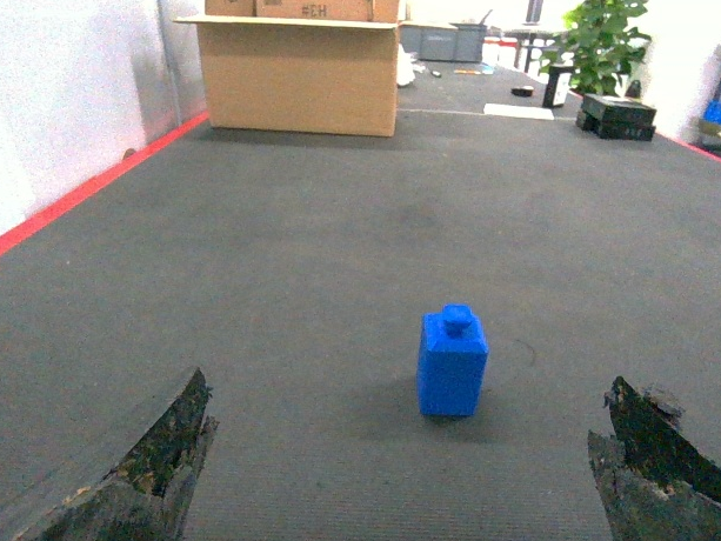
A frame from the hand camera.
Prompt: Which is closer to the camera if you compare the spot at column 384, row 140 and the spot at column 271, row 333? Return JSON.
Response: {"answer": "spot at column 271, row 333"}

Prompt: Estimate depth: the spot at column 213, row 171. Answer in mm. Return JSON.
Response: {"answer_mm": 914}

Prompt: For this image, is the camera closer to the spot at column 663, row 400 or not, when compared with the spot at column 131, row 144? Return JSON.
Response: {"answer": true}

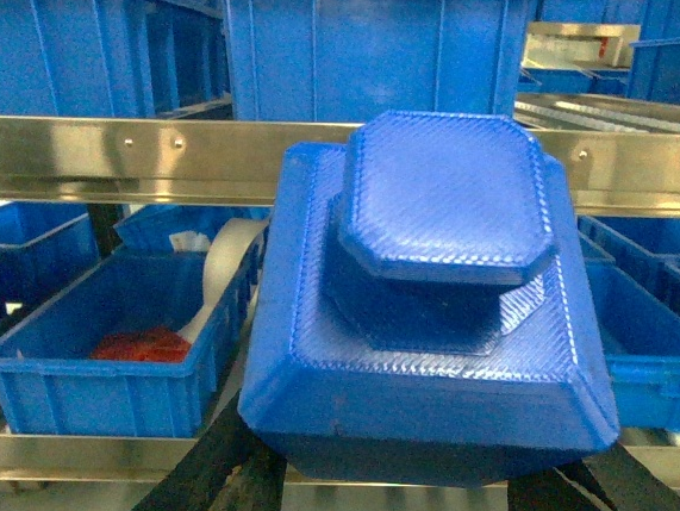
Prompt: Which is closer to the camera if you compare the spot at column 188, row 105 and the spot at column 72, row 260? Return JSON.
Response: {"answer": "spot at column 188, row 105"}

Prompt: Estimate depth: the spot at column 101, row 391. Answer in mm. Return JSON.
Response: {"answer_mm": 792}

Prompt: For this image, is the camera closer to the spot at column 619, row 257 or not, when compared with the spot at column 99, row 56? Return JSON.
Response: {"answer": false}

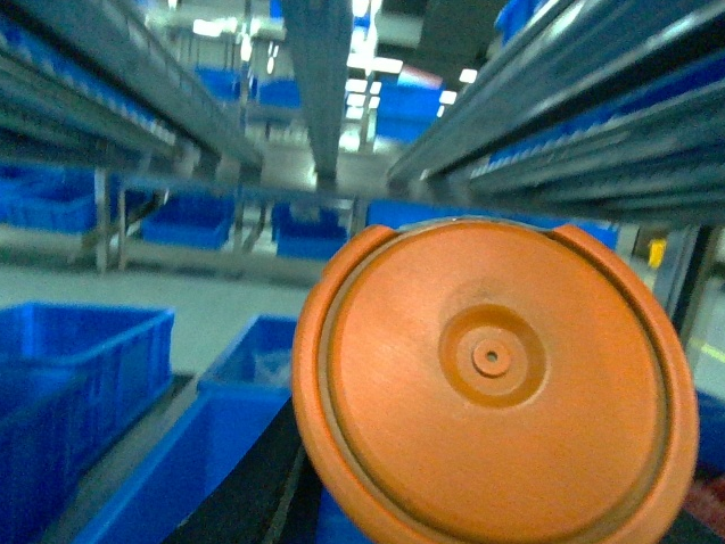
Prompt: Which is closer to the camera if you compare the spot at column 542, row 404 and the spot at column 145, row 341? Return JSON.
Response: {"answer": "spot at column 542, row 404"}

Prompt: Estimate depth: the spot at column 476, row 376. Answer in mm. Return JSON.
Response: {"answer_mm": 63}

